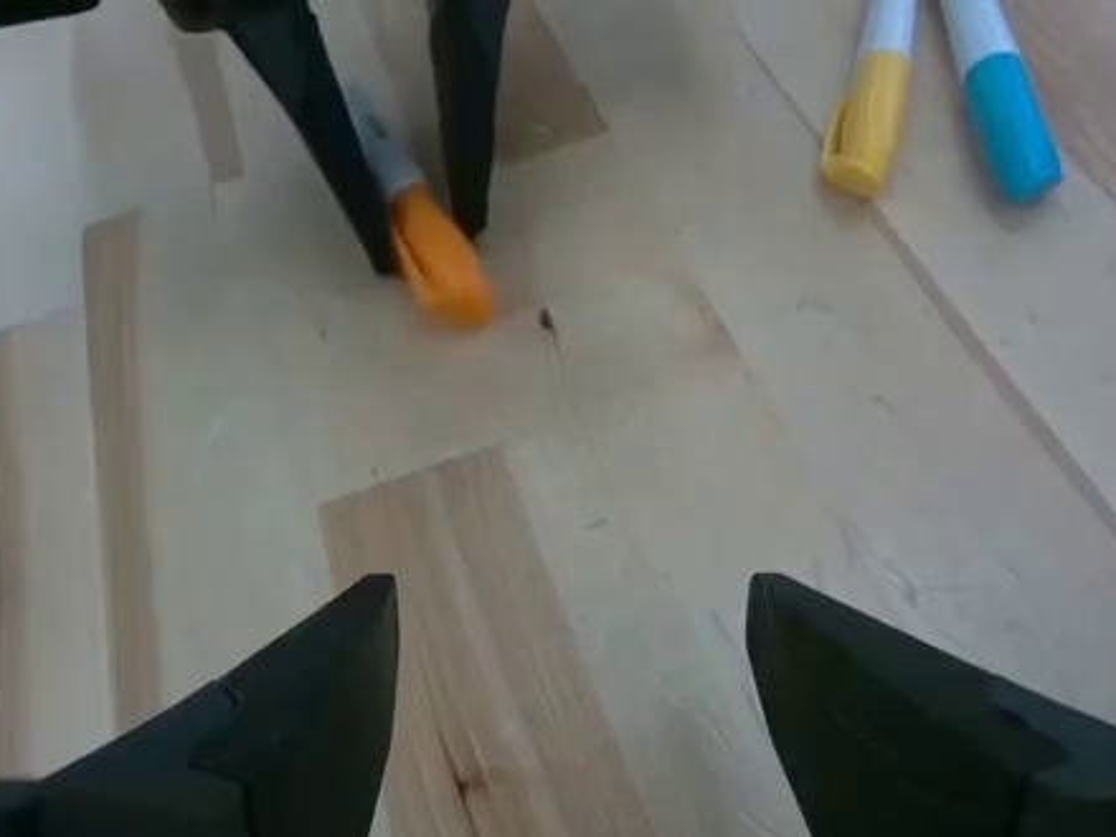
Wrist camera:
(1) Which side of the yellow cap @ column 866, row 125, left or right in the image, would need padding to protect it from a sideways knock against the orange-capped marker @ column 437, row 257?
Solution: left
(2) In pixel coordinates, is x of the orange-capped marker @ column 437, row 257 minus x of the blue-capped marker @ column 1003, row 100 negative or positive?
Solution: negative
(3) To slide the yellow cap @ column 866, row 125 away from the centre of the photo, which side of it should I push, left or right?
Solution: left
